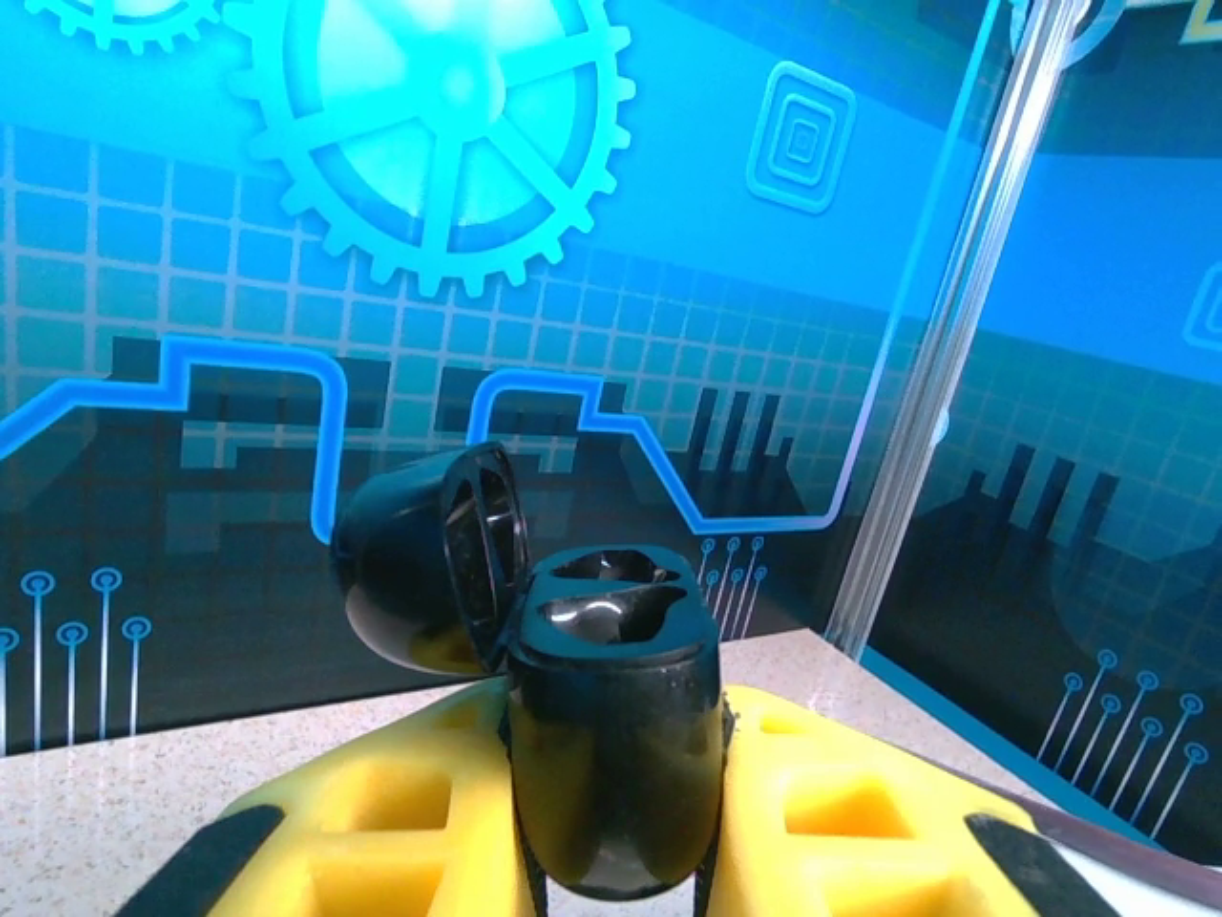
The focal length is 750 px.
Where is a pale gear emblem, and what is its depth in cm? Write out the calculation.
Location: (430, 106)
Opposite edges: (251, 148), (623, 148)
Size in the image = 623 - 251 = 372 px
Physical size ≈ 27.5 cm
Depth = focal length × physical size / size in the image = 750 × 27.5 / 372 = 55.4 cm
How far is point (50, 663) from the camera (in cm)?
49.7
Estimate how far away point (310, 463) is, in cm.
54.8
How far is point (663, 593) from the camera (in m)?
0.08
